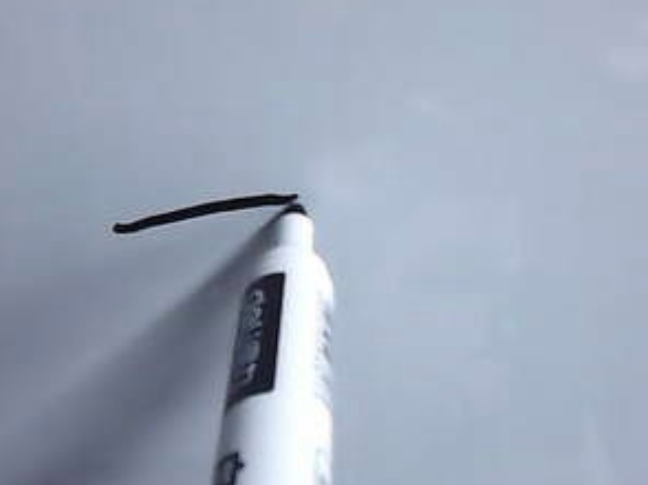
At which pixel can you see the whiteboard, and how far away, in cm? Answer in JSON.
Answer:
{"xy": [620, 25], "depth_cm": 17.4}

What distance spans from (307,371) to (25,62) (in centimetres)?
8.8

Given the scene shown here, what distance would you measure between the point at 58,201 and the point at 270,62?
0.159 feet

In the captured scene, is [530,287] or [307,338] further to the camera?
[530,287]

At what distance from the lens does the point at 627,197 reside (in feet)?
0.603

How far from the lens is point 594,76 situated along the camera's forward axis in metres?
0.177

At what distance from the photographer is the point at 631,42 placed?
17.5 centimetres

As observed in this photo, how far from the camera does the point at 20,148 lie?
188 millimetres

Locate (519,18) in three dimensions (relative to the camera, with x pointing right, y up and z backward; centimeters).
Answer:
(3.4, 3.9, -17.5)

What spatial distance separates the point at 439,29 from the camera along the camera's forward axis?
0.177 m

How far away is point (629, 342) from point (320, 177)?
0.068 m

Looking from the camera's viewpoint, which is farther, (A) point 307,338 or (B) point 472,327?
(B) point 472,327

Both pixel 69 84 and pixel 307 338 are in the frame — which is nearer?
pixel 307 338

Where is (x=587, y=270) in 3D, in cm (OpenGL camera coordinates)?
(5.0, -0.5, -18.9)

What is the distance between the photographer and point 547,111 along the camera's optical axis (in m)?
0.180

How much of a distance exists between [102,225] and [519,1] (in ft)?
0.287

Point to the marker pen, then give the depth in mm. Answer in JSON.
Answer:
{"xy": [270, 446], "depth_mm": 120}

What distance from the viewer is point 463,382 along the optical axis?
199 millimetres

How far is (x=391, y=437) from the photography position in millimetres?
203
